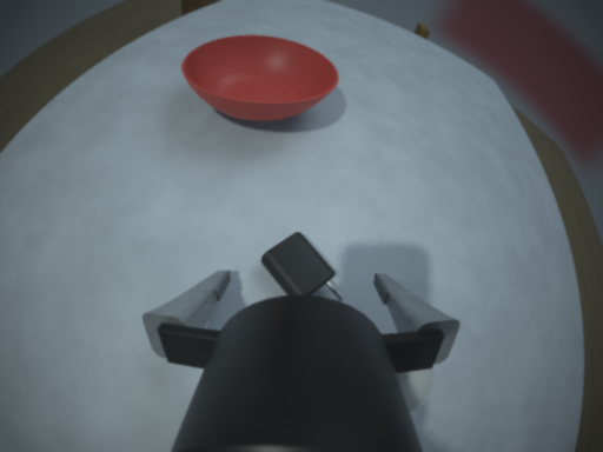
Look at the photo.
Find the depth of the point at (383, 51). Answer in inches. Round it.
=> It's about 18in away.
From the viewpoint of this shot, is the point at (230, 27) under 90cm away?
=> yes
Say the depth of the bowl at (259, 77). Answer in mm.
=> The bowl at (259, 77) sits about 284mm away.
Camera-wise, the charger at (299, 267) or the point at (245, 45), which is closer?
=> The closer one is the charger at (299, 267).
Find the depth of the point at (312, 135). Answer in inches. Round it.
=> Approximately 10in.
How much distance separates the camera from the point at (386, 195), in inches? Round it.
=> Looks like 9in.
